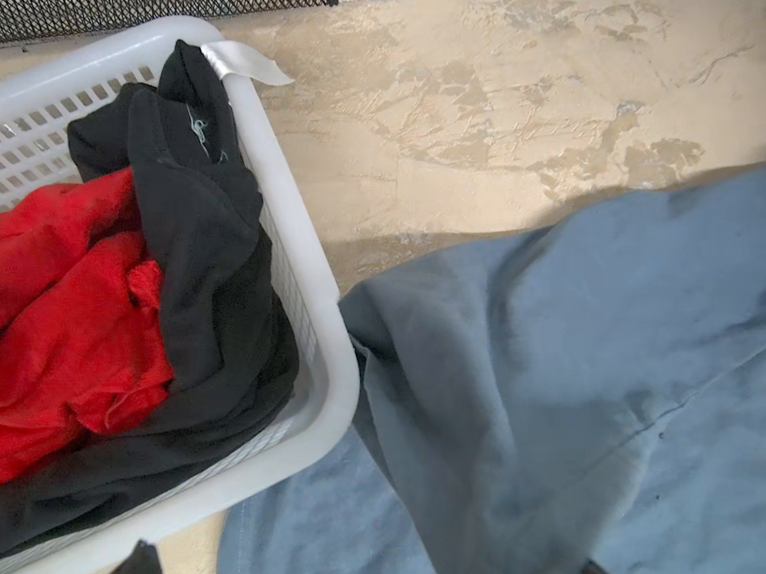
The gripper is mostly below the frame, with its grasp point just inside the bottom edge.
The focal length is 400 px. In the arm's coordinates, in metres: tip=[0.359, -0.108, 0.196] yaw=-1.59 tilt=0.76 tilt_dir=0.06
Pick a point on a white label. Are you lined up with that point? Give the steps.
White label: pixel (246, 62)
Where the gripper would land if it went straight down: (372, 500)
Offset right in the picture ~ -0.066 m
Offset up in the picture ~ 0.229 m
Picture right, in the arm's axes = (cos(yaw), sin(yaw)) = (cos(-1.59), sin(-1.59)) = (-0.019, -1.000)
Picture up, in the arm's axes = (-sin(yaw), cos(yaw)) = (1.000, -0.019)
Move = offset right * picture right + offset up * picture up = -0.066 * (-0.019, -1.000) + 0.229 * (1.000, -0.019) = (0.230, 0.062) m
Target = tip + move = (0.359, -0.108) + (0.230, 0.062) = (0.589, -0.046) m
Length of the move = sqrt(0.230**2 + 0.062**2) = 0.238 m
Lined up (within 0.02 m)? 0.238 >= 0.02, so no
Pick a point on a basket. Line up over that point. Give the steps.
Basket: pixel (332, 385)
Where the gripper would land if it went straight down: (372, 500)
Offset right in the picture ~ -0.015 m
Offset up in the picture ~ 0.055 m
Picture right, in the arm's axes = (cos(yaw), sin(yaw)) = (cos(-1.59), sin(-1.59)) = (-0.019, -1.000)
Picture up, in the arm's axes = (-sin(yaw), cos(yaw)) = (1.000, -0.019)
Move = offset right * picture right + offset up * picture up = -0.015 * (-0.019, -1.000) + 0.055 * (1.000, -0.019) = (0.055, 0.014) m
Target = tip + move = (0.359, -0.108) + (0.055, 0.014) = (0.414, -0.094) m
Length of the move = sqrt(0.055**2 + 0.014**2) = 0.057 m
Lined up to begin with (within 0.02 m)? 0.057 >= 0.02, so no
